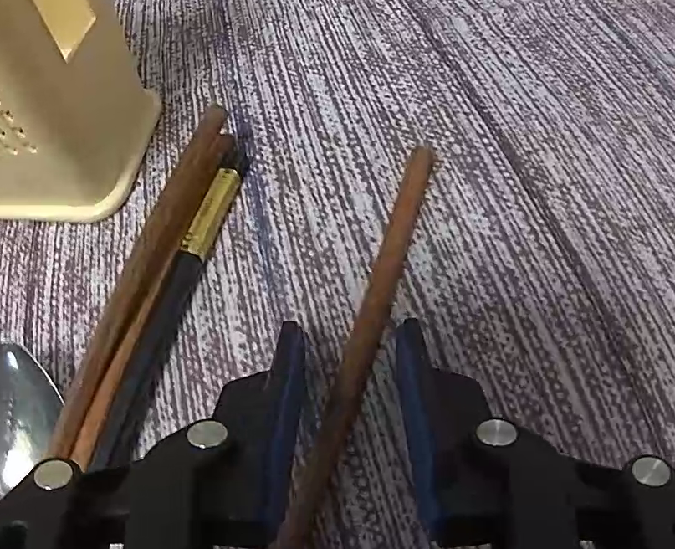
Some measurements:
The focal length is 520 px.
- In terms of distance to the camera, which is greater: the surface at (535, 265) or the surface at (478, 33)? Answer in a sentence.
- Depth comparison of the surface at (535, 265) and the surface at (478, 33): the farther is the surface at (478, 33).
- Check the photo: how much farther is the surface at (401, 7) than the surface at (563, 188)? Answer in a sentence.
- Compared with the surface at (563, 188), the surface at (401, 7) is farther from the lens by 53 mm.
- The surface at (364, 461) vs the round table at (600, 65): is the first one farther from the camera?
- no
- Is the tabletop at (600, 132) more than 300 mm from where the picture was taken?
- no
